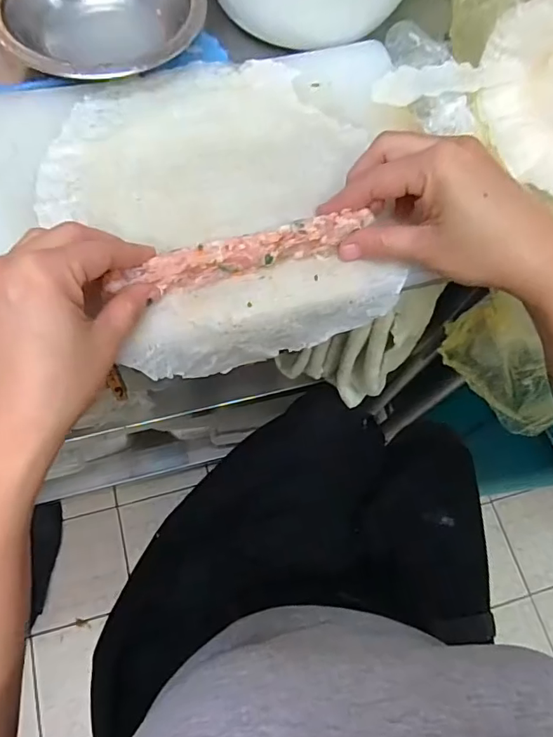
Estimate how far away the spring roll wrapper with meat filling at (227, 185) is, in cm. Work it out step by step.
Edges: (40, 226), (370, 129)
Actual size ≈ 23.5 cm
Size in the image = sqrt((370 - 40)^2 + (226 - 129)^2) = 344 px
Focal length ≈ 490 px
Distance from the camera = focal length * actual size / size in the image = 490 * 23.5 / 344 = 33.5 cm
